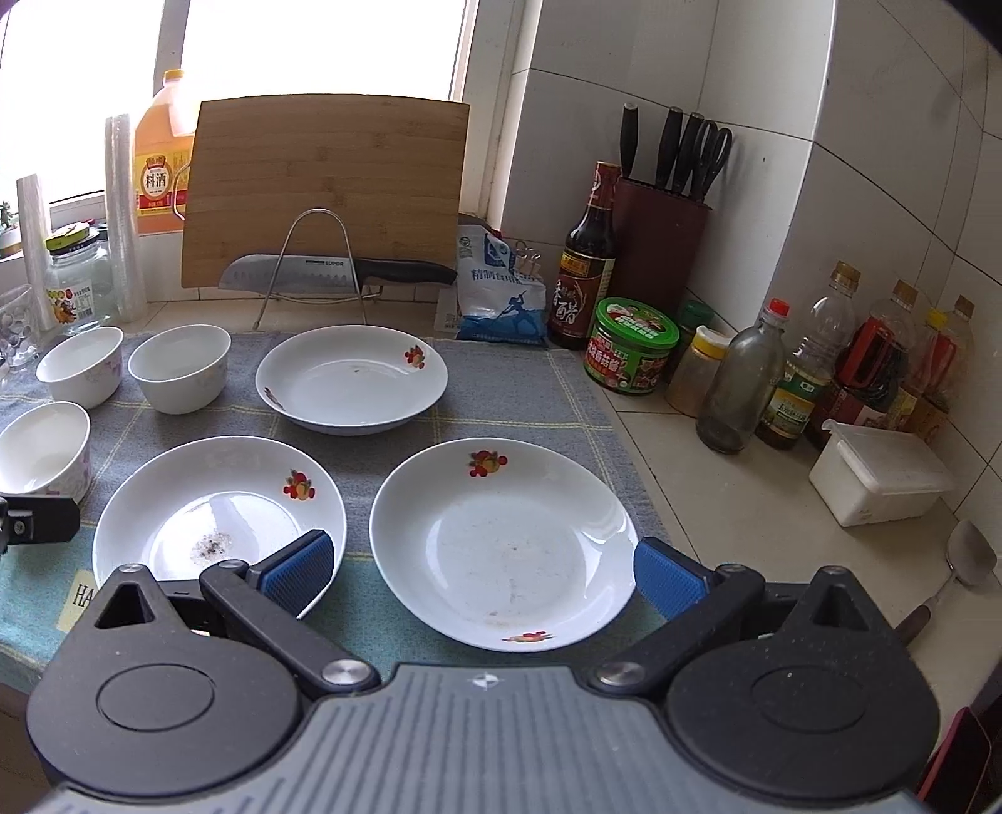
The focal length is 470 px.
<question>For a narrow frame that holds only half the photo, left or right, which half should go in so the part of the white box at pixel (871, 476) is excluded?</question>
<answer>left</answer>
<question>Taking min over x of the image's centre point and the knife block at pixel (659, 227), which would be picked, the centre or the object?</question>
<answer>the centre</answer>
